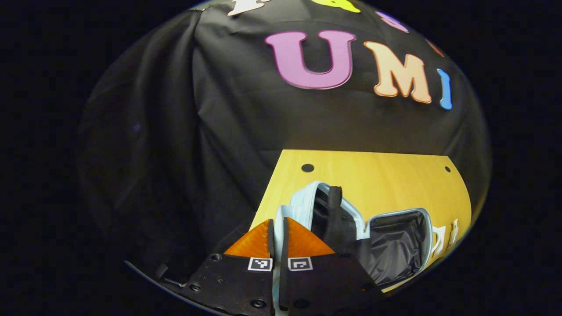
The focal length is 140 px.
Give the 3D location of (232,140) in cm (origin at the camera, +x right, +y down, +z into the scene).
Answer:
(-25.1, -12.3, 70.0)

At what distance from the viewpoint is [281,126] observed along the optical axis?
629 millimetres

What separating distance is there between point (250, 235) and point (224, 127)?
661 millimetres

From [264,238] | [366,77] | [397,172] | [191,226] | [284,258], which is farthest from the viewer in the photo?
[191,226]

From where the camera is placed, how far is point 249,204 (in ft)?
3.117

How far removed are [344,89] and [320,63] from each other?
0.143m

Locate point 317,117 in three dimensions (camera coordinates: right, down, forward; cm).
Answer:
(15.8, -20.7, 55.5)

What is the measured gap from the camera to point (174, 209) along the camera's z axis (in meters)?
0.492

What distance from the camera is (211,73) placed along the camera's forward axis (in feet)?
1.525

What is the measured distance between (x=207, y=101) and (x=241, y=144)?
1.042ft

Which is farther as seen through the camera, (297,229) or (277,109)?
(277,109)

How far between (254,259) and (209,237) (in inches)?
33.23

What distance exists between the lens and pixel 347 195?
0.432m

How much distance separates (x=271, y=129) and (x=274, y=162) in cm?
22.8

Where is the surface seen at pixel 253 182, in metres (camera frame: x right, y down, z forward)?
(-0.170, 0.158, 0.890)

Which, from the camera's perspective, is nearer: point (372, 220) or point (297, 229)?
point (297, 229)

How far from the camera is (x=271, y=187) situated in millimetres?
514

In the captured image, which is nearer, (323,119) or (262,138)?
(323,119)

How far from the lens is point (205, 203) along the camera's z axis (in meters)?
0.656

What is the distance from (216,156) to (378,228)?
0.803 metres

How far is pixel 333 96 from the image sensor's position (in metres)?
0.464

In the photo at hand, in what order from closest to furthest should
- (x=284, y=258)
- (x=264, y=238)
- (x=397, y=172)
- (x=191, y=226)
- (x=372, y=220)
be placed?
(x=284, y=258)
(x=264, y=238)
(x=372, y=220)
(x=397, y=172)
(x=191, y=226)

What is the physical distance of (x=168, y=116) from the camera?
0.448m
